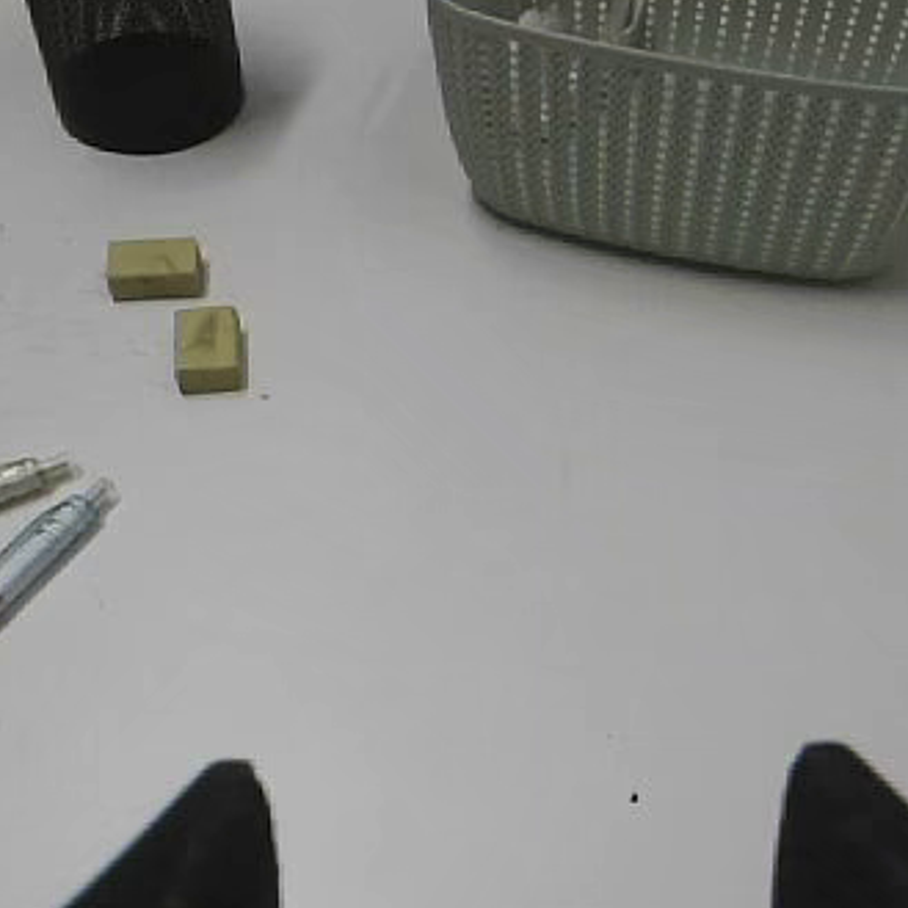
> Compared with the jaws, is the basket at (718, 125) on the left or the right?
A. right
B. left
A
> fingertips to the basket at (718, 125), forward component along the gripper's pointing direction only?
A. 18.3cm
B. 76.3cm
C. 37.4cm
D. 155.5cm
C
